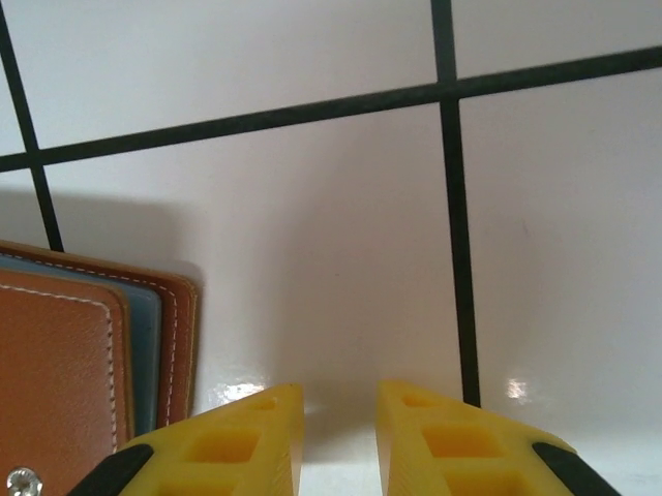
Q1. I need the actual distance from pixel (137, 210) to pixel (170, 188), not the on-screen one. Give it in centimetres. Round it.
A1. around 1cm

Q2. What's the depth to pixel (18, 211)? Give it in centimetres. Round it.
A2. around 10cm

Q3. distance from camera to pixel (180, 18)? Give it in centimetres. Round it.
A3. around 9cm

Q4. camera to pixel (278, 378) distance pls
Give it in centimetres. Round it.
A4. around 10cm

